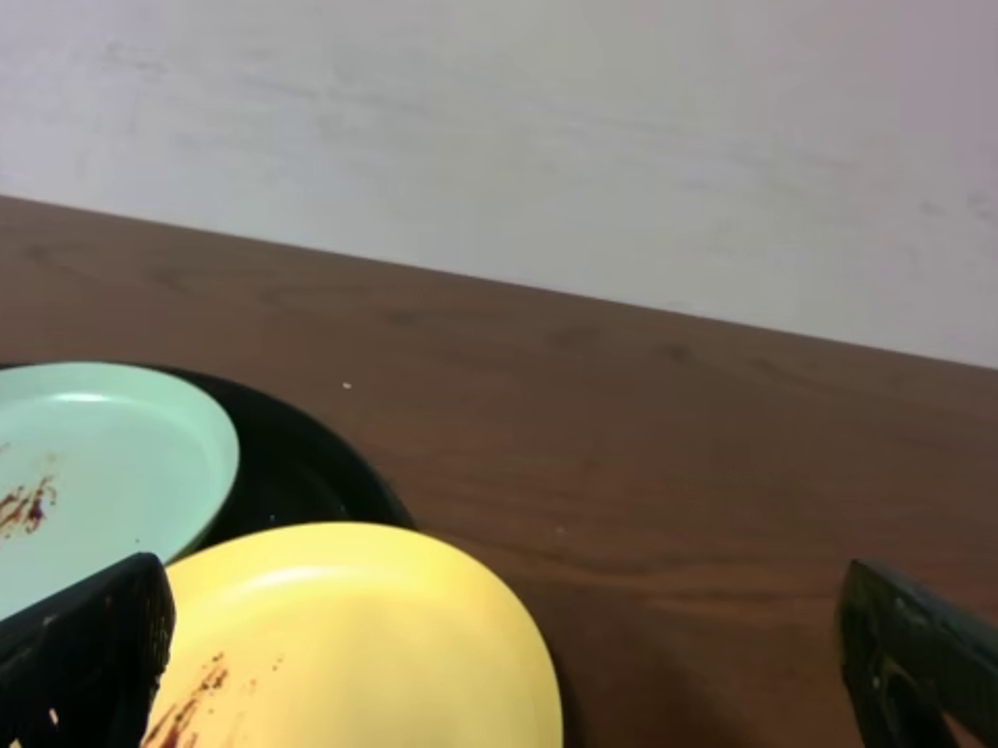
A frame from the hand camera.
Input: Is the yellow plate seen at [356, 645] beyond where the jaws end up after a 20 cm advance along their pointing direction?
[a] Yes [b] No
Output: b
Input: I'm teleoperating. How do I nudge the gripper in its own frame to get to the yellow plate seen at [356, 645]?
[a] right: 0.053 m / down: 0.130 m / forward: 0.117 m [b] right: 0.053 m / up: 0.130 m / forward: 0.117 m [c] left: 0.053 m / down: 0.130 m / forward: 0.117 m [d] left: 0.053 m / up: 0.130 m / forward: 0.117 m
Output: c
